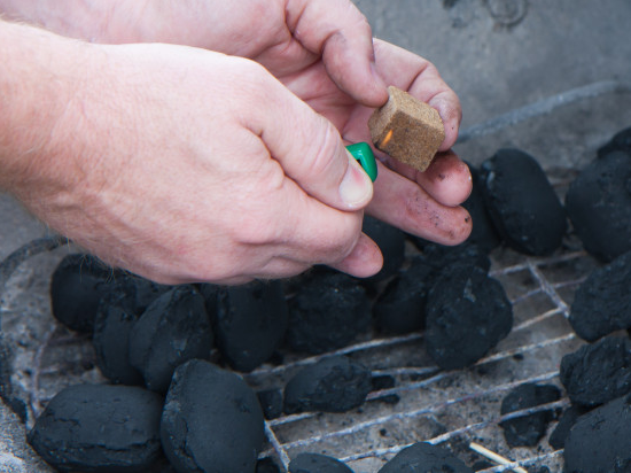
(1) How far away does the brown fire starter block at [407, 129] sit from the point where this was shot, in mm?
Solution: The depth is 551mm.
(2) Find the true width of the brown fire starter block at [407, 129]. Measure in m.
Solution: That'd be about 0.027m.
